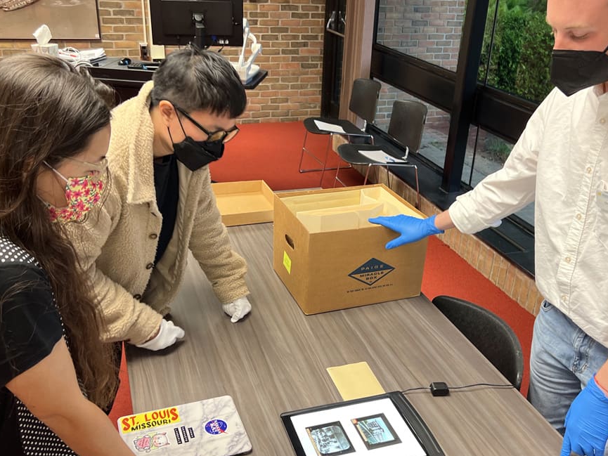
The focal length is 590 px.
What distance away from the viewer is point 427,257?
3.95m

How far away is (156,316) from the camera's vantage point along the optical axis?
5.30 ft

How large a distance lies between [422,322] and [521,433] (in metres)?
0.50

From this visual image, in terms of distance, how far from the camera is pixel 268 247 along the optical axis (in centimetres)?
230

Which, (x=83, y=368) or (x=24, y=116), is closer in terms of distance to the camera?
(x=24, y=116)

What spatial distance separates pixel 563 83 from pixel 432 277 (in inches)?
94.7

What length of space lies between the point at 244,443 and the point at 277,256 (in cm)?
81

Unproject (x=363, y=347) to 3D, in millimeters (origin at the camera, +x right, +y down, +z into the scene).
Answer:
(175, 350, 1703)

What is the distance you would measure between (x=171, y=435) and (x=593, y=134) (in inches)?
48.5

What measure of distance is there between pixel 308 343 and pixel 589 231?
0.82m

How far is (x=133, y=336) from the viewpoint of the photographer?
1.58 m

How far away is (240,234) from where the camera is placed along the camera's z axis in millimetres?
2401

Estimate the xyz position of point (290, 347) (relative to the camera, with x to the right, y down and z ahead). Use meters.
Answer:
(-0.04, 0.35, 1.70)

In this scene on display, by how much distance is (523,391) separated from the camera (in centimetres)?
257

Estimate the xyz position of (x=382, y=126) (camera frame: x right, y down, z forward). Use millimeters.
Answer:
(784, -1002, 5843)

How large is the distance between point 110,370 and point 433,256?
2.88 meters

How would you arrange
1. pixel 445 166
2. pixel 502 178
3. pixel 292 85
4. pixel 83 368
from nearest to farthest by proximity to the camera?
pixel 83 368 < pixel 502 178 < pixel 445 166 < pixel 292 85

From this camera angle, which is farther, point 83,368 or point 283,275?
point 283,275

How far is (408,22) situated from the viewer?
5.11 metres

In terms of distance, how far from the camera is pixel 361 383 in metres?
1.55

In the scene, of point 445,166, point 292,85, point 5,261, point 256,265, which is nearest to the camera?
point 5,261

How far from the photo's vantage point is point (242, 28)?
4.68 m

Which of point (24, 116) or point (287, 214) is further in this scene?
point (287, 214)
